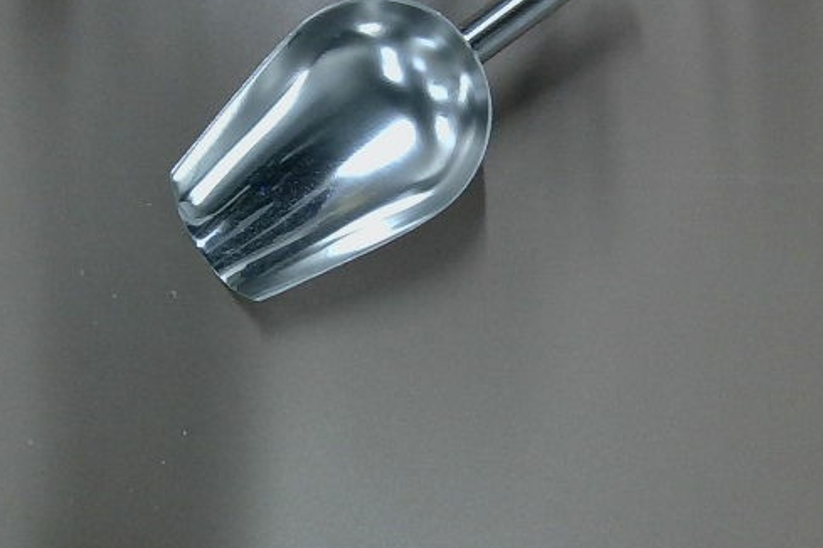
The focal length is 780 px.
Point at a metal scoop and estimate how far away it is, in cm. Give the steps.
Location: (355, 133)
Edges: (355, 0), (488, 133)
Span in pixels = sqrt((488 - 355)^2 + (133 - 0)^2) = 188 px
Physical span: about 7.7 cm
Depth = focal length * physical span / span in pixels = 780 * 7.7 / 188 = 31.9 cm
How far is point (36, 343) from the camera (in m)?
0.353
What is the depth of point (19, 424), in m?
0.351
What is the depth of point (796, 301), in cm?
34.4
